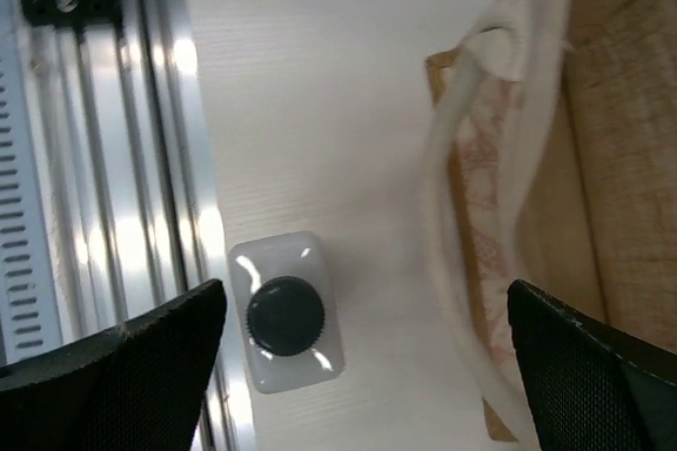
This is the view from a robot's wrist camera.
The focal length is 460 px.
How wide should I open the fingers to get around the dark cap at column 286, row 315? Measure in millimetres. 35
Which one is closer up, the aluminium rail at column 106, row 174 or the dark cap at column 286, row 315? dark cap
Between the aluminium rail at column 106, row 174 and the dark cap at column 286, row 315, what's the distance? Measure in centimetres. 24.5
